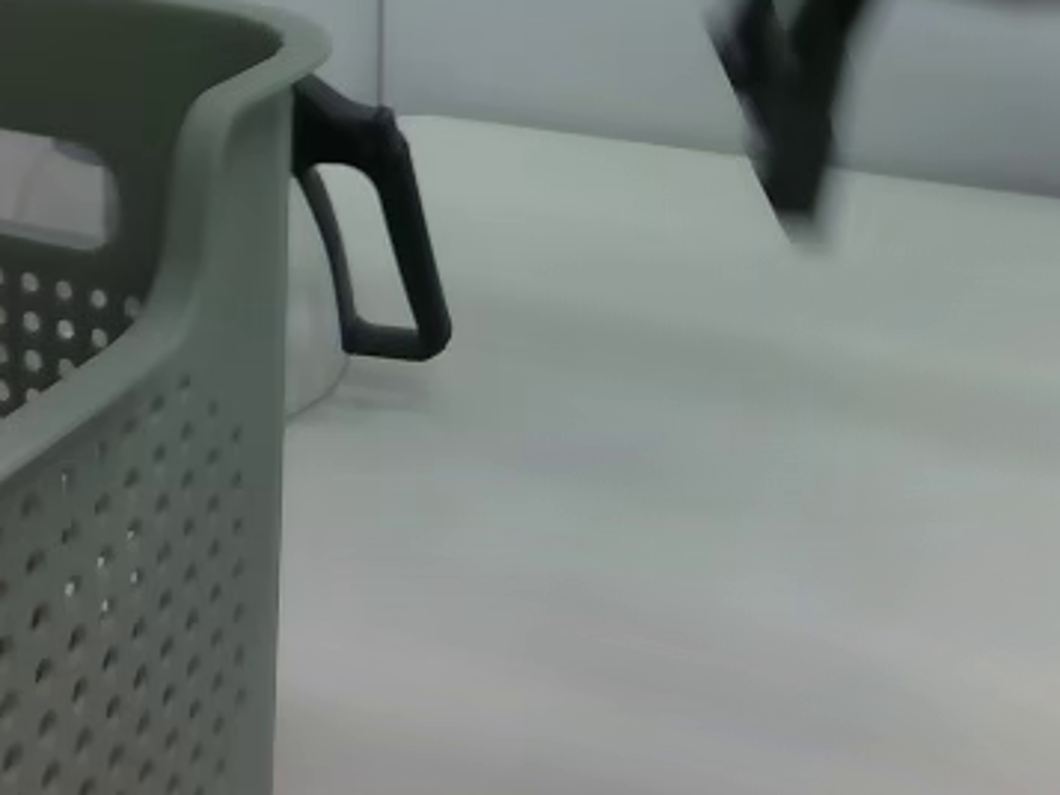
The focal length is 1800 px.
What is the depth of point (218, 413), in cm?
34.9
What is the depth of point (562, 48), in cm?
97.8
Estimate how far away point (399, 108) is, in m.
1.02
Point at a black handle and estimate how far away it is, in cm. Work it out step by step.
Location: (334, 129)
Edge pixels: (331, 86), (407, 360)
Apparent span = sqrt((407 - 331)**2 + (360 - 86)**2) = 284 px
True span ~ 10.4 cm
Distance from the camera = focal length * true span / apparent span = 1800 * 10.4 / 284 = 65.9 cm
